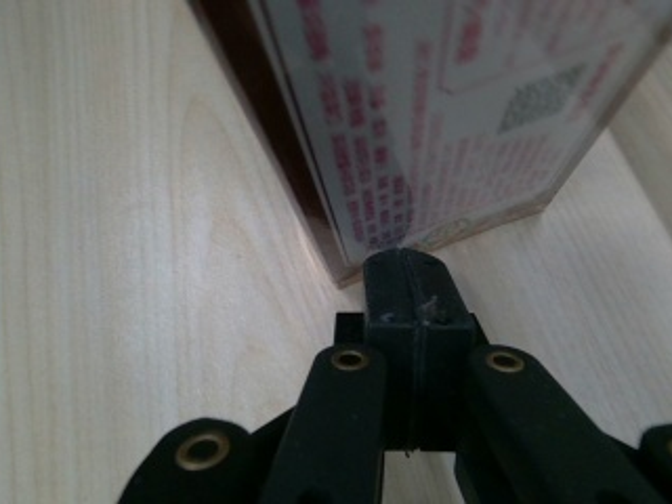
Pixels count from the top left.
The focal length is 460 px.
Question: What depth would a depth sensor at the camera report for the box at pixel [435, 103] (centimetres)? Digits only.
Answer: 5.9

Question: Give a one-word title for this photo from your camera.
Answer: Gripper

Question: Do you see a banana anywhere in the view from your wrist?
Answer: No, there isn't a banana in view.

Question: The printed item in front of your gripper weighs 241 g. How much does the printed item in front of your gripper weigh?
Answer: 241 g

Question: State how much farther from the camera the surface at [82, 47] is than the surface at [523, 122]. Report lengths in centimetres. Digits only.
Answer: 9.1

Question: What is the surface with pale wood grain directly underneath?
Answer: It is under an upright box-like object with reddish-pink printing.

